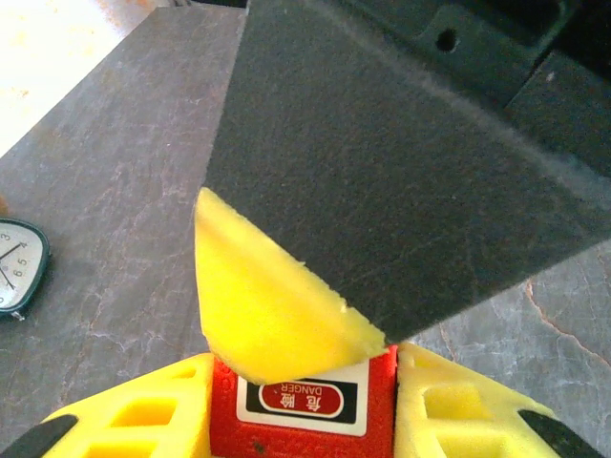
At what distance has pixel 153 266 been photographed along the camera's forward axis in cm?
32.9

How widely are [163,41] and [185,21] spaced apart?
0.055m

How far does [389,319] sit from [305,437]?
0.040 m

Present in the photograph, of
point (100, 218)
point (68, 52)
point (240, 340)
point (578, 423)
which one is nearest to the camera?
point (240, 340)

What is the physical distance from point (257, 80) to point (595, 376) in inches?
10.01

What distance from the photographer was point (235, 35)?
52.6 cm

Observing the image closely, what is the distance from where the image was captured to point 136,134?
450 millimetres

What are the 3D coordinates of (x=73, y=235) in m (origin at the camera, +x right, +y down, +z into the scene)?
(-0.230, 0.005, 0.377)

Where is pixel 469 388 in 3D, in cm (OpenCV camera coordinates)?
(3.1, 2.9, 6.9)

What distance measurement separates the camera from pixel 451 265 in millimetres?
46

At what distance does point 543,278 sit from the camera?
0.244 meters

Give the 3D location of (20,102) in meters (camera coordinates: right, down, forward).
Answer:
(-0.382, -0.173, 0.506)

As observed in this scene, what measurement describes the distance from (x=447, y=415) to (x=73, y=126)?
1.857 feet

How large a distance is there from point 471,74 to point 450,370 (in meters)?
0.057

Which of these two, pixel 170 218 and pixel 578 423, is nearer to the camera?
pixel 578 423

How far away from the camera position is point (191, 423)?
6.1 cm

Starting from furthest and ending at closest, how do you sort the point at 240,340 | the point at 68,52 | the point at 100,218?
the point at 68,52 > the point at 100,218 > the point at 240,340

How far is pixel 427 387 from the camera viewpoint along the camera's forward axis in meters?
0.069

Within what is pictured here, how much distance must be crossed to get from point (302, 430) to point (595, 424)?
20.7cm

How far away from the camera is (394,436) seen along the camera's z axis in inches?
2.80

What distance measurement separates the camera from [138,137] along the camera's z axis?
0.444m

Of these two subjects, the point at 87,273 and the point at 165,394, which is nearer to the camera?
the point at 165,394

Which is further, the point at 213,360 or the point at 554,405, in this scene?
the point at 554,405
